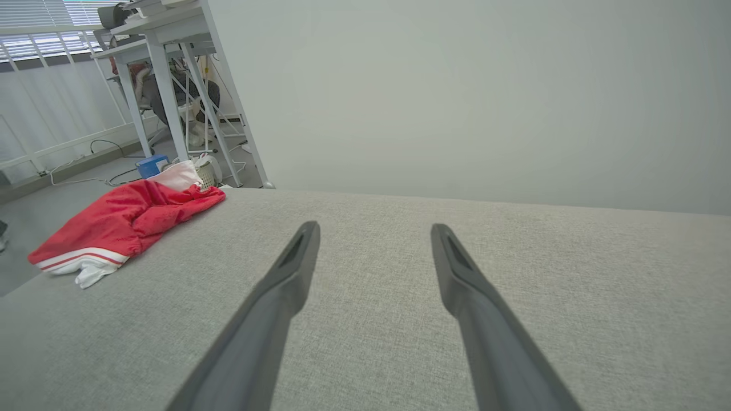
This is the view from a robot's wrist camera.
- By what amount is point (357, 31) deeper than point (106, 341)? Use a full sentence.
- How much farther point (357, 31) is than point (106, 341) from the camera: 0.255 m.
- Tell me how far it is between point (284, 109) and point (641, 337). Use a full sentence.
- The vector from point (284, 109) to point (641, 337) has a length of 0.699 m.
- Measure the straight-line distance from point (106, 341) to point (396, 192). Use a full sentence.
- A string stretched from point (106, 341) to point (396, 192) would measure 0.531 m.
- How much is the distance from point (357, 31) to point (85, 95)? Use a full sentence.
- Point (357, 31) and point (85, 95) are 2.657 m apart.
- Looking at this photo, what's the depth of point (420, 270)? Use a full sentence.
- Point (420, 270) sits 0.267 m from the camera.
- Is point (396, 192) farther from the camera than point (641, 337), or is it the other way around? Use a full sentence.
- Between point (396, 192) and point (641, 337), the greater distance from the camera belongs to point (396, 192).
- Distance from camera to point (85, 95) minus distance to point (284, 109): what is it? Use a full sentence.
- The front-to-back separation from point (284, 109) back to point (85, 95) is 1.370 m.
